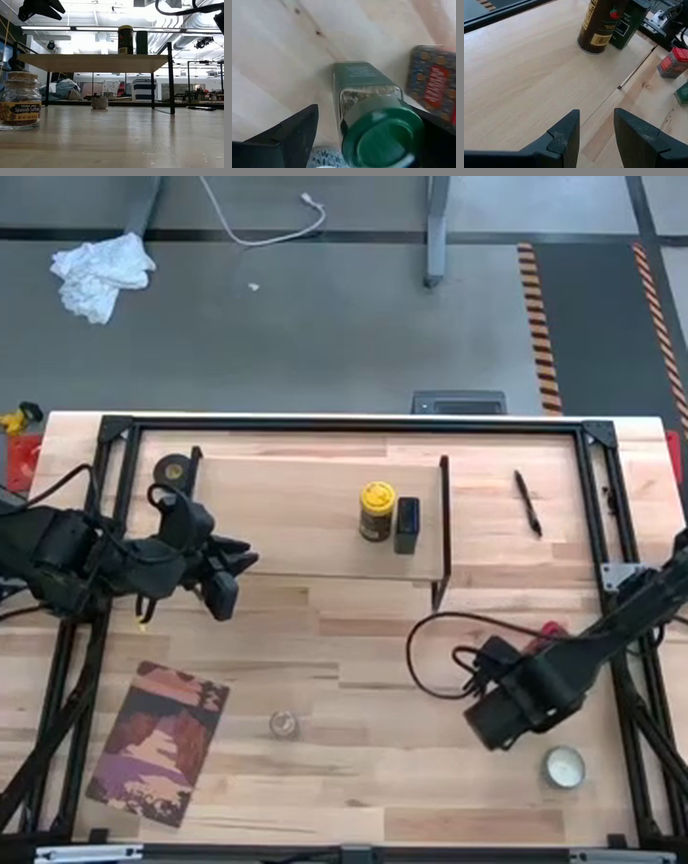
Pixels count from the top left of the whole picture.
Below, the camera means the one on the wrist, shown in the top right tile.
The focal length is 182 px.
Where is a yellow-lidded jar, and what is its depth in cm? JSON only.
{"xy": [605, 15], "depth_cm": 23.9}
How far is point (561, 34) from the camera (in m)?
0.294
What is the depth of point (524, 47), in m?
0.255
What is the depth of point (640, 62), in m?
0.313
